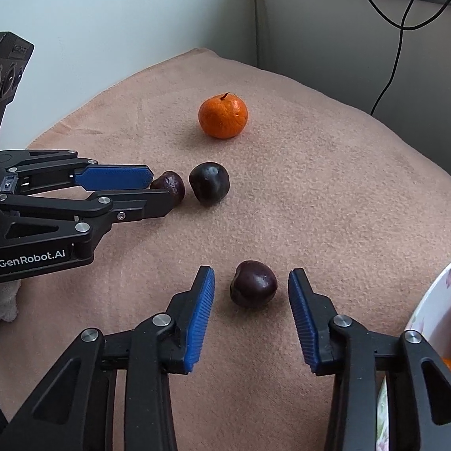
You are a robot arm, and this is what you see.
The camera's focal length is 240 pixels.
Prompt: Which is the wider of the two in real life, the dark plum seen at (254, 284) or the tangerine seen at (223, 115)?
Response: The tangerine.

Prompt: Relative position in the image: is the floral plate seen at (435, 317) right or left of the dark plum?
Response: Right.

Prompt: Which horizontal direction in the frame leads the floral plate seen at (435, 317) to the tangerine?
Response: Left.

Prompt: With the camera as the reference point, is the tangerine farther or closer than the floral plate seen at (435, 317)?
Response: Farther.

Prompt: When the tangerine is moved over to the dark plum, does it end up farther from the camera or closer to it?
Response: Closer.

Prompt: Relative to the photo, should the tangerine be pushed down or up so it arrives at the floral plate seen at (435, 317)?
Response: Down.

